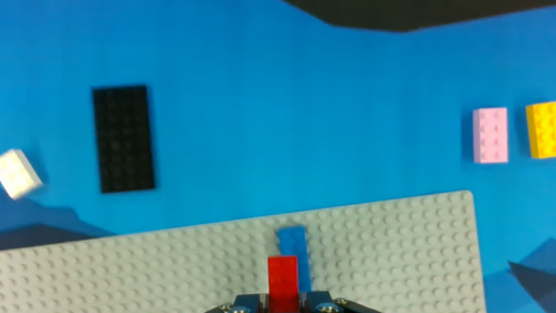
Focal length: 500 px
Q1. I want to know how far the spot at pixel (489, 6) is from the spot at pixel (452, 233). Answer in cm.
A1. My estimate is 14.0 centimetres.

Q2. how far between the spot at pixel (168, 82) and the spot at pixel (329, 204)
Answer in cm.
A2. Roughly 12.2 centimetres.

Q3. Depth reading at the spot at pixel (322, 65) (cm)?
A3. About 30.7 centimetres from the camera.

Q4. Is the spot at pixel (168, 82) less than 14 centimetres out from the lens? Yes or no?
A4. no

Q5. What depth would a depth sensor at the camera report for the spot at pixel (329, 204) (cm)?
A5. Around 30.6 centimetres.

